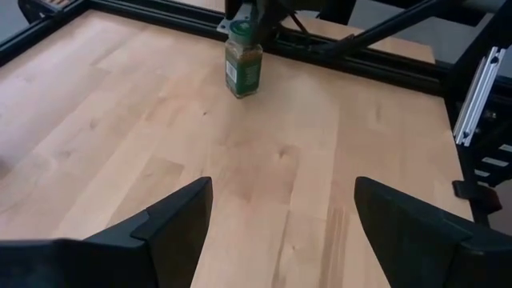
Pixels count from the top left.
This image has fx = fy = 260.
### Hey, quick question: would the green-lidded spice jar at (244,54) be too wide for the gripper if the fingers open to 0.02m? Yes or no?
Yes

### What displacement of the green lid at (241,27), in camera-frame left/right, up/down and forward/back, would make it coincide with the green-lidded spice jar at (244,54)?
Right 0.004m, down 0.034m, forward 0.010m

